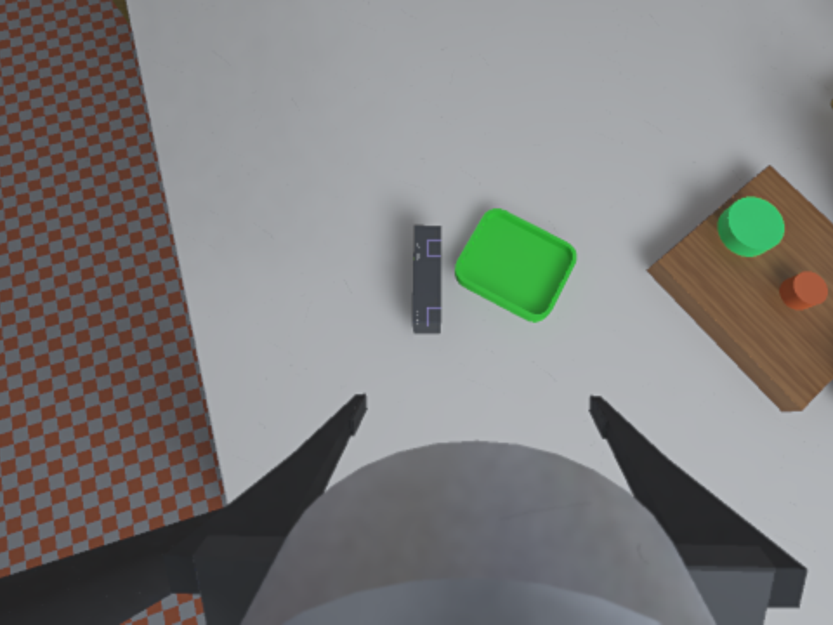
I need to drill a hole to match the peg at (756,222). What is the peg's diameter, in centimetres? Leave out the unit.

5.2

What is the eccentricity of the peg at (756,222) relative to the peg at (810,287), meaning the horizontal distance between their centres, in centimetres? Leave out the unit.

7.3

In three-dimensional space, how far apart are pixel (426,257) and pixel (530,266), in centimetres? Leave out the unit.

10.5

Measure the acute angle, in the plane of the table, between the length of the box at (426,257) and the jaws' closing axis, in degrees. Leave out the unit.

89

